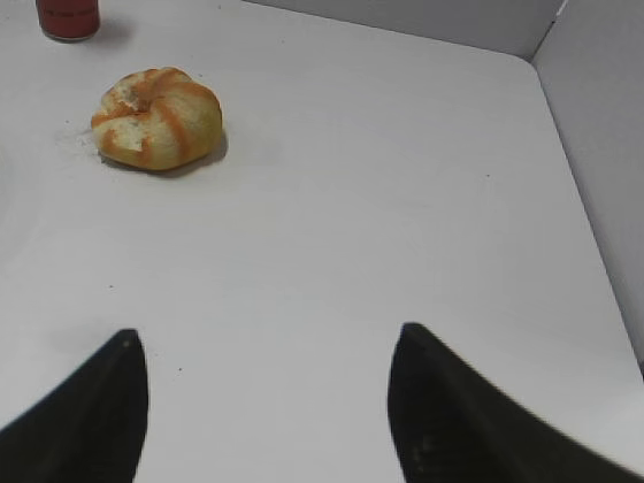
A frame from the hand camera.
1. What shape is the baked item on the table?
It is a rounded, puffy lump with creases running across its top.
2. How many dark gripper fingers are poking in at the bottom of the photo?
Two fingers.
3. How far forward must the end effector still travel before its fingertips draw level with the orange-streaked bun near (156, 119)? Report lengths in cm.
Roughly 32.8 cm
4. How far sideways must you move the gripper to be aligned with the orange-streaked bun near (156, 119)? Report lengths in cm.
Left 8.0 cm
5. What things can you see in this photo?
A bread bun and the bottom of a dark red object sit on a white tabletop, with two dark gripper fingers at the lower edge.
